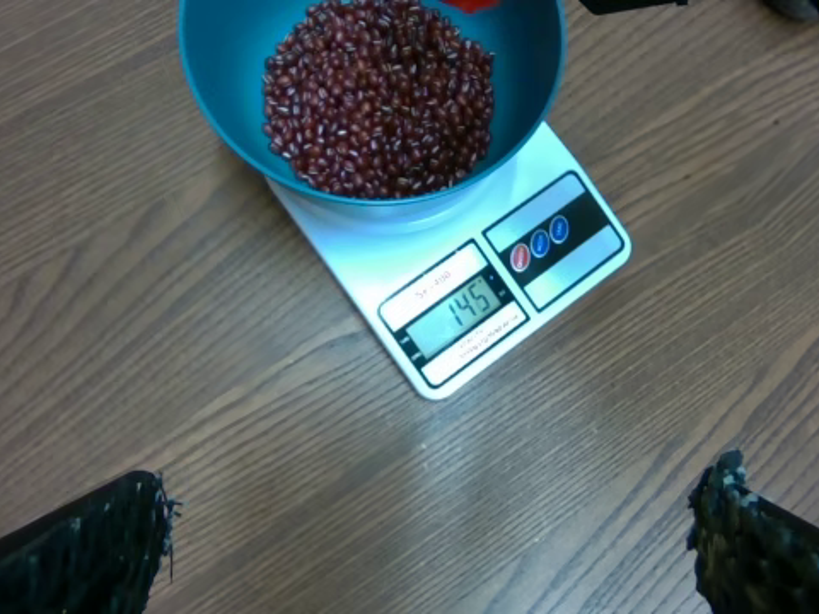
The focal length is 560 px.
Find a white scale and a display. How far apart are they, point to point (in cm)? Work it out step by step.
White scale: pixel (459, 266), depth ≈ 30.5 cm
Display: pixel (471, 304), depth ≈ 30.5 cm
Offset in the image plane ≈ 2.2 cm
Depth offset = 30.5 - 30.5 = 0.0 cm
Total distance = sqrt(offset in the image plane^2 + depth offset^2) = sqrt(2.2^2 + 0.0^2) = 2.2 cm
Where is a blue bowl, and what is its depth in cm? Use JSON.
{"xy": [232, 31], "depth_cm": 26.2}
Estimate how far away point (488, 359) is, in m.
0.30
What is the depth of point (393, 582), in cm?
29.3
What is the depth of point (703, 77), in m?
0.36
